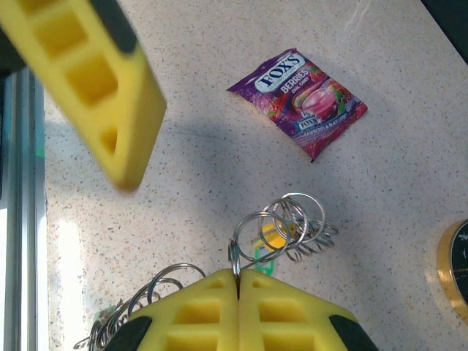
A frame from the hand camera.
Question: real length of the sweet packet?
Answer: That's around 161 millimeters.

Question: i need the depth for the sweet packet
Answer: Depth: 399 millimeters.

